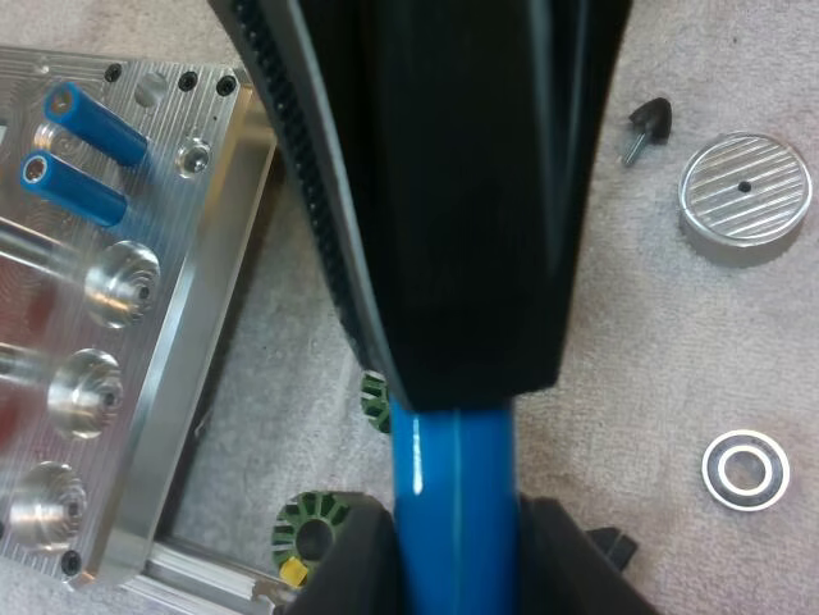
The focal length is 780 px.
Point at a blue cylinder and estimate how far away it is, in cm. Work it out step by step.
Location: (454, 493)
Edges: (396, 507), (515, 504)
Size in the image = √((515 - 396)² + (507 - 504)²) = 119 px
True size ≈ 1.4 cm
Depth = focal length × true size / size in the image = 780 × 1.4 / 119 = 9.2 cm
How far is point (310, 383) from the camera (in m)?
0.374
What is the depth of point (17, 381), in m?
0.359
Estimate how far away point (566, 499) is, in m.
0.324
